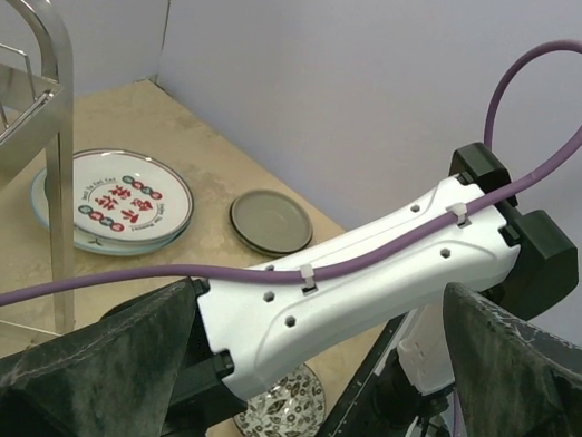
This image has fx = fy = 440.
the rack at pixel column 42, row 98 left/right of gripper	left
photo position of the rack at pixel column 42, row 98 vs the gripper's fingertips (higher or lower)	higher
